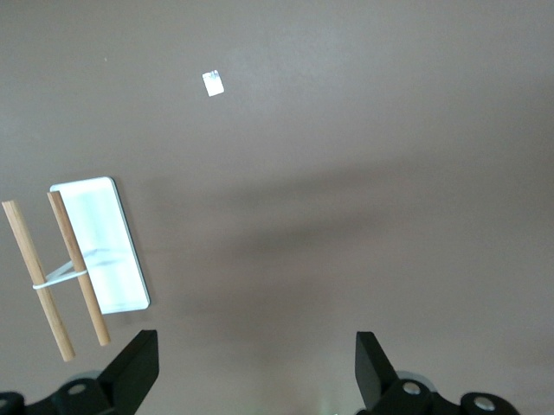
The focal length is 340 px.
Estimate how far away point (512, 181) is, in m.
0.52
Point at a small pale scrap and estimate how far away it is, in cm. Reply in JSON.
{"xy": [212, 79], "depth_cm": 49.6}
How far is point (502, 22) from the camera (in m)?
0.46
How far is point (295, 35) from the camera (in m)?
0.47
